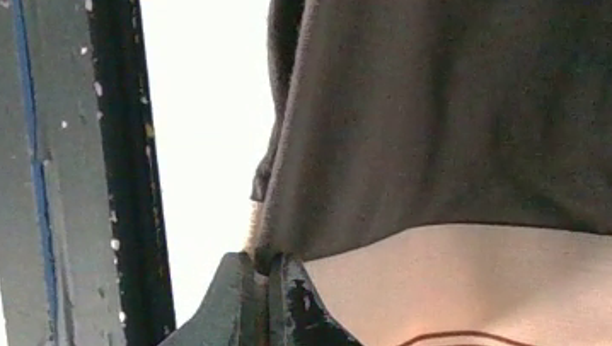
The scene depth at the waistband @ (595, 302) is 17cm.
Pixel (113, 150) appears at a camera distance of 31cm.
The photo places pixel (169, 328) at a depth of 30cm.
